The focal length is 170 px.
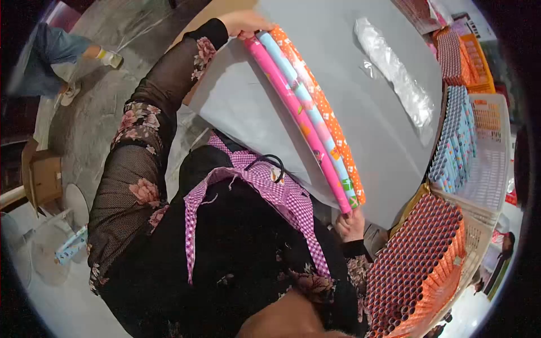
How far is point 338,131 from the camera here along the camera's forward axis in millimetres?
340

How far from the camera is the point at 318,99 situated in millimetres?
332

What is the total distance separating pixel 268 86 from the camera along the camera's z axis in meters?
0.359

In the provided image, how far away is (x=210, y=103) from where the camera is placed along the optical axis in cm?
37.8

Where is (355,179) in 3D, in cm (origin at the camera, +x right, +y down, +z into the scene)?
(21.2, 2.7, 35.7)

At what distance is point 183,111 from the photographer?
31.46 inches

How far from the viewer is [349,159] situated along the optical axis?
34.9cm

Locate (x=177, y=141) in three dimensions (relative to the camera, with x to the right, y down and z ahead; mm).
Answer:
(-440, -135, 816)

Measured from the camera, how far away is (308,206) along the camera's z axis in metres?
0.288

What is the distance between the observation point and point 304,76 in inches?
12.79

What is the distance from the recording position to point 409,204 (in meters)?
0.504
